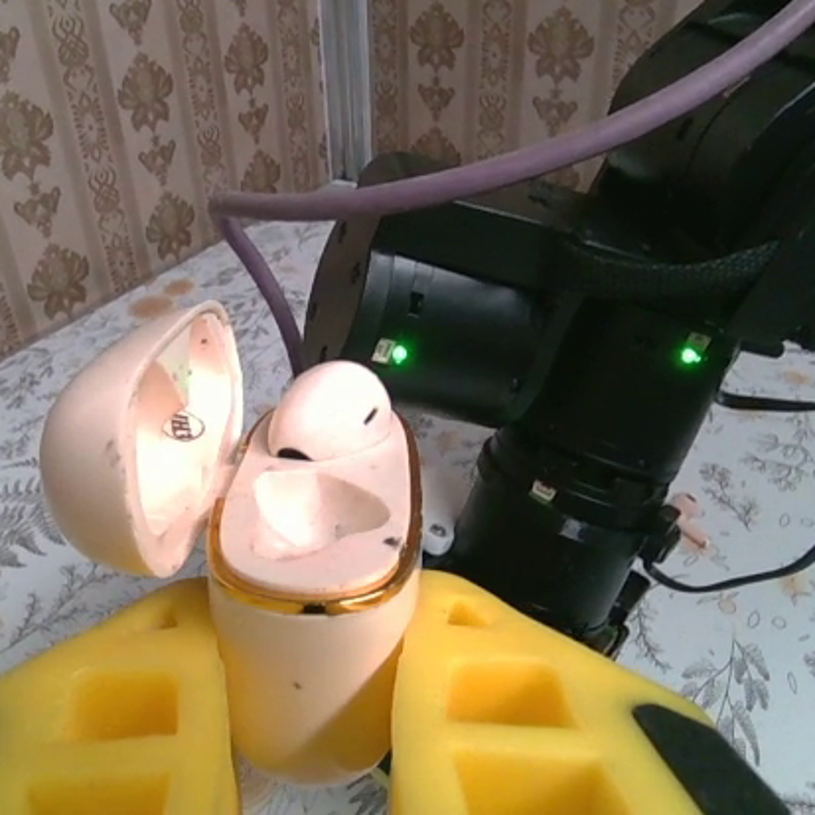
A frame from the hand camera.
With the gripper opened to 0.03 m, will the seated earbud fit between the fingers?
Yes.
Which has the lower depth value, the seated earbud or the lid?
The lid.
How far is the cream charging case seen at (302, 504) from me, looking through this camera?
0.09 m.
